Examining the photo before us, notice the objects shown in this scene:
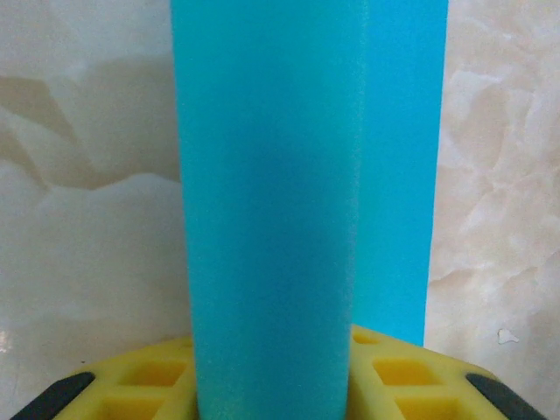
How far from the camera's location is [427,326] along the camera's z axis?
0.12 metres

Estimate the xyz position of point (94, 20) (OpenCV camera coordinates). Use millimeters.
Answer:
(-34, -36, 64)

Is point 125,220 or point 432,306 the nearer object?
point 125,220

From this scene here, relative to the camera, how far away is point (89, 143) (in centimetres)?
6.9

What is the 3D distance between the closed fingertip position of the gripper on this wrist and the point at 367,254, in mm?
34

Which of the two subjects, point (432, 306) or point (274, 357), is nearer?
point (274, 357)

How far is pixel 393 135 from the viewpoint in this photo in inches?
3.61

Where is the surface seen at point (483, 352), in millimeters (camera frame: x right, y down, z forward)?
(85, 56, 138)

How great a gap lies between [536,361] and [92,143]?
19.7 centimetres

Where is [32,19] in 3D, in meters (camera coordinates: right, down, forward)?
(-0.043, -0.035, 0.061)

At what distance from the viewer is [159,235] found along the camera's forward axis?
3.07 inches

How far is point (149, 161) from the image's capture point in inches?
2.90

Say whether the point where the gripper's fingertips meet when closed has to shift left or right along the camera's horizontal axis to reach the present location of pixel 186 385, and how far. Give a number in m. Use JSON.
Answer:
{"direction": "left", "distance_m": 0.016}

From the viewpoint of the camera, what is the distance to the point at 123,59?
6.7 centimetres

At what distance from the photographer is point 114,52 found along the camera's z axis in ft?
0.22

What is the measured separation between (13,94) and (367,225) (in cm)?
8.3

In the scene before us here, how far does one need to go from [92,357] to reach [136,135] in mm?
52

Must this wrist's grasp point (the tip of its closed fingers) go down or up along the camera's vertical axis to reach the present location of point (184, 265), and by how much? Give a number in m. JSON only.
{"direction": "up", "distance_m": 0.022}

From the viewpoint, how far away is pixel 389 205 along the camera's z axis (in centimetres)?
9.6

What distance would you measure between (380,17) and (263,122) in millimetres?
59

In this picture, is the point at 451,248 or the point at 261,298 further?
the point at 451,248

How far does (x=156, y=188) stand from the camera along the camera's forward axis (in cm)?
7.5

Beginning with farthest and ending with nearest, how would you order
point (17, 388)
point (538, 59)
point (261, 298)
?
point (538, 59) → point (17, 388) → point (261, 298)

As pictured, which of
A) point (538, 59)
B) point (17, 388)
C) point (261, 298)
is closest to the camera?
point (261, 298)

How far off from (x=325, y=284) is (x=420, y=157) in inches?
2.45

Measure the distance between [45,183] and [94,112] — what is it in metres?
0.02

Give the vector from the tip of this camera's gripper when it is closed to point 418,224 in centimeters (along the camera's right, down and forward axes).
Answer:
(4.2, -3.1, 0.8)
